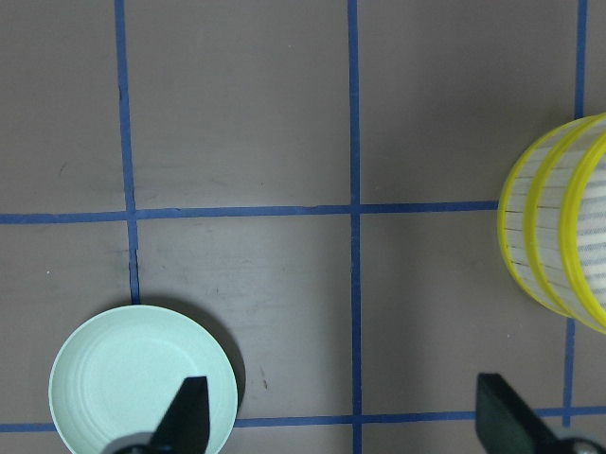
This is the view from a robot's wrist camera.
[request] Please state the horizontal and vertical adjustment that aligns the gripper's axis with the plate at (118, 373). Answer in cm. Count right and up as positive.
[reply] [-21.8, -13.5]
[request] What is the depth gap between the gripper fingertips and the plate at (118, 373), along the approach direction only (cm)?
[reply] 30.9
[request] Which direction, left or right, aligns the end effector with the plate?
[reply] left
